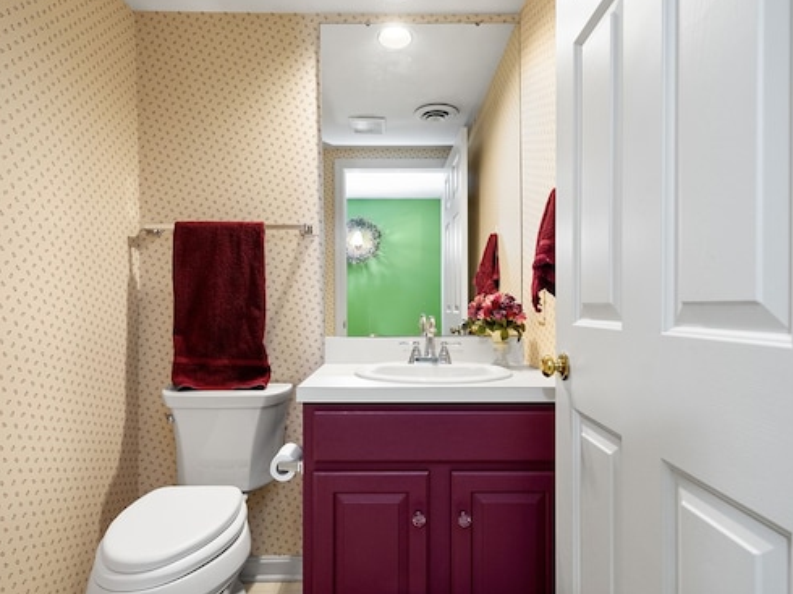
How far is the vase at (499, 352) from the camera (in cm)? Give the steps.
Opposite edges: (501, 331), (501, 366)
Real size ≈ 13.1 cm
Apparent size = 366 - 331 = 35 px
Focal length ≈ 480 px
Depth = focal length · real size / apparent size = 480 · 13.1 / 35 = 179.7 cm
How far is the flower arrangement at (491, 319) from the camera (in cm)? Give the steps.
Opposite edges: (467, 318), (526, 317)
Real size ≈ 22.1 cm
Apparent size = √((526 - 467)² + (318 - 317)²) = 59 px
Depth = focal length · real size / apparent size = 480 · 22.1 / 59 = 179.8 cm
